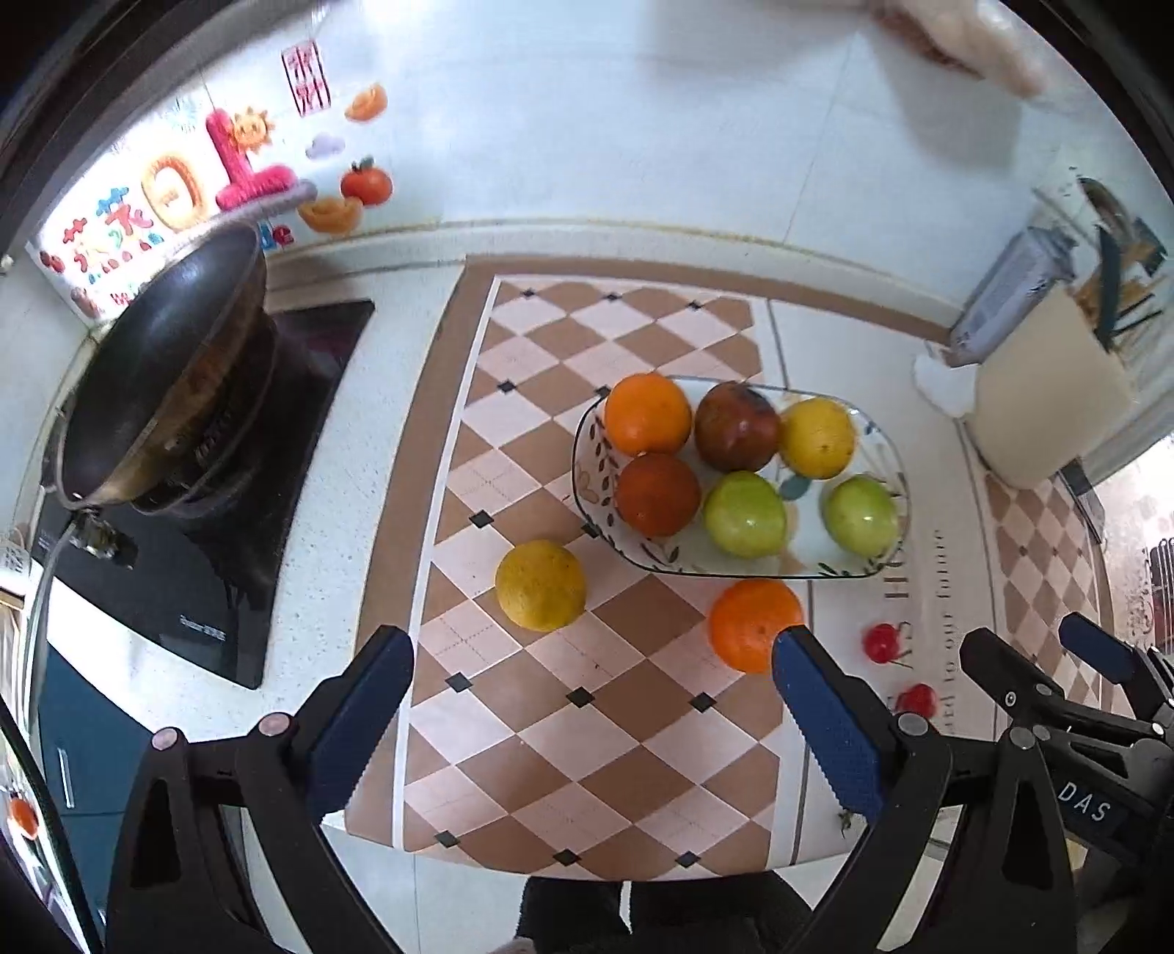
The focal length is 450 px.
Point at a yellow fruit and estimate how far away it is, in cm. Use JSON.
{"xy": [541, 584], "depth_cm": 25.8}
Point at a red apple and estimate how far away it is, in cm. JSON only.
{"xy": [736, 434], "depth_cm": 28.8}
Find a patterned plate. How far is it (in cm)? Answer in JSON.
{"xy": [892, 470], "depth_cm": 32.0}
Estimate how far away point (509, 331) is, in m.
0.40
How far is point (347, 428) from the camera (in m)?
0.36
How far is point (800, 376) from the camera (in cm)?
38.4
